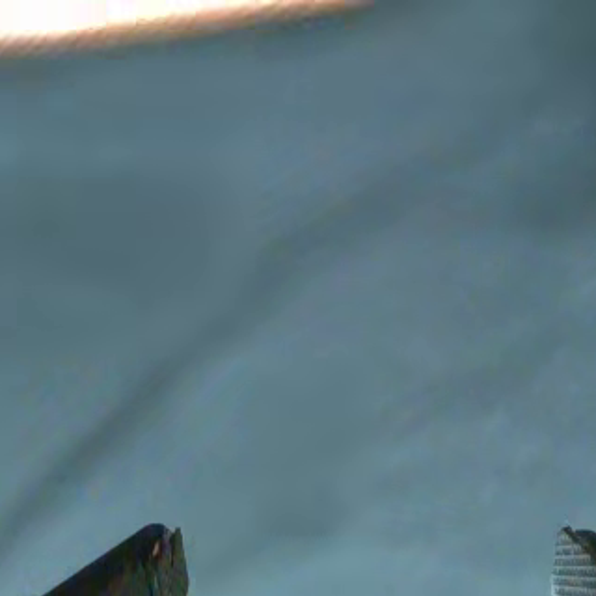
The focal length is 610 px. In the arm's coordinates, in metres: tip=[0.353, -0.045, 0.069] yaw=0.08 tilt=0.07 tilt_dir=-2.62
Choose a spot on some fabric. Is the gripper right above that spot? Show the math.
Fabric: pixel (339, 317)
Where the gripper would land: (388, 329)
Error right in the picture ≈ -0.014 m
Error up in the picture ≈ 0.003 m
Picture right, in the arm's axes = (cos(yaw), sin(yaw)) = (cos(0.08), sin(0.08)) = (0.997, 0.080)
Picture up, in the arm's axes = (-sin(yaw), cos(yaw)) = (-0.080, 0.997)
Move = error right * picture right + error up * picture up = -0.014 * (0.997, 0.080) + 0.003 * (-0.080, 0.997) = (-0.014, 0.002) m
Target = tip + move = (0.353, -0.045) + (-0.014, 0.002) = (0.339, -0.043) m
Distance to move = sqrt((-0.014)^2 + 0.002^2) = 0.014 m
Lined up (within 0.02 m)? 0.014 < 0.02, so yes
